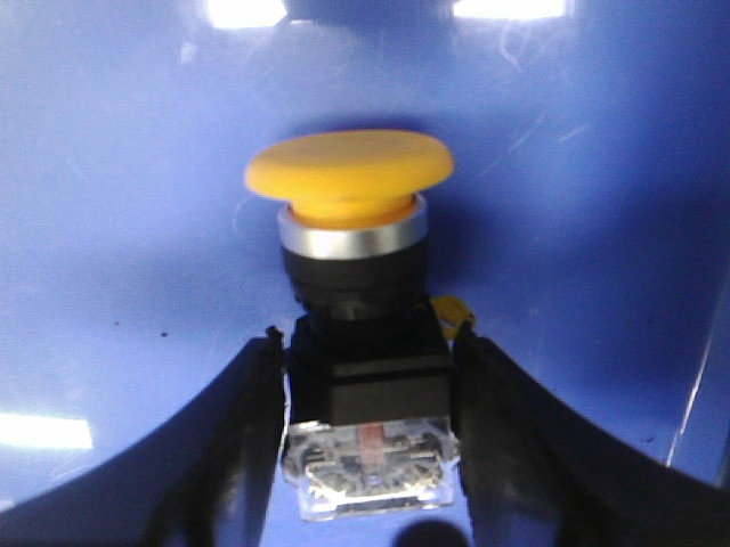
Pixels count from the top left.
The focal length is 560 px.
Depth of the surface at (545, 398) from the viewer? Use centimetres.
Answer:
9.2 cm
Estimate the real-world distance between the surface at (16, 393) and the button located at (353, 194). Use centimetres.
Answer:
11.9 cm
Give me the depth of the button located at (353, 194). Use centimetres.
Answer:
9.9 cm
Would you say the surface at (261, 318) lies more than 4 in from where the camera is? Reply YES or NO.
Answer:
YES
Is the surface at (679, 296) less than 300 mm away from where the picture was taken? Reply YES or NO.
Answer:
YES
